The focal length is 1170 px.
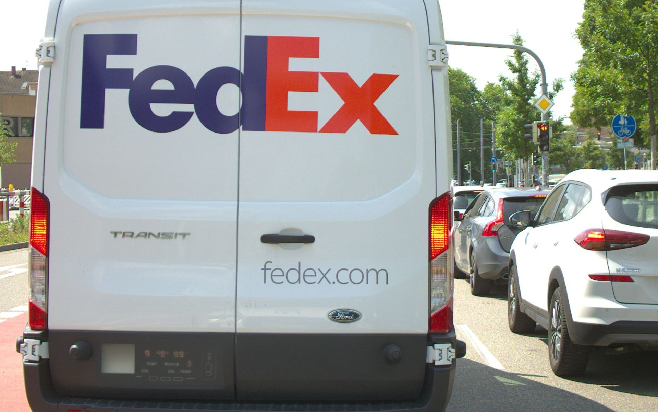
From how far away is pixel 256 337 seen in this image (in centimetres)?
510

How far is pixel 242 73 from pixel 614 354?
16.4 feet

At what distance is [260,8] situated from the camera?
5220 millimetres

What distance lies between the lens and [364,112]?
5.20m

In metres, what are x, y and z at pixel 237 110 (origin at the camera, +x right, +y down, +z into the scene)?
(-0.40, -0.41, 5.23)

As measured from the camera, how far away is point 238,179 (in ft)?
17.1

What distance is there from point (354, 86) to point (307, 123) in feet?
0.86

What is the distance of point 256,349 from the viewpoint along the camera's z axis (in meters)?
5.11

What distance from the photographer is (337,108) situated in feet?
17.1

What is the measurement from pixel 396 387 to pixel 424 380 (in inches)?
4.9

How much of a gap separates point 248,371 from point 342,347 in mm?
422

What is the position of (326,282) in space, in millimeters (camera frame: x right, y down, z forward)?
(0, 348, 5154)

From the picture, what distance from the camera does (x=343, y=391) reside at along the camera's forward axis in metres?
5.10

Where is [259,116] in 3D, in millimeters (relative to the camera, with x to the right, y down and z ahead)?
(-294, -373, 5174)

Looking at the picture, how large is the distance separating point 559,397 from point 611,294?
0.84 metres

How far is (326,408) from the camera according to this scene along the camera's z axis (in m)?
5.13

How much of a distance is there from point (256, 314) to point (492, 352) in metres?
5.92

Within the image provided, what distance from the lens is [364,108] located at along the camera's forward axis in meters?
5.21
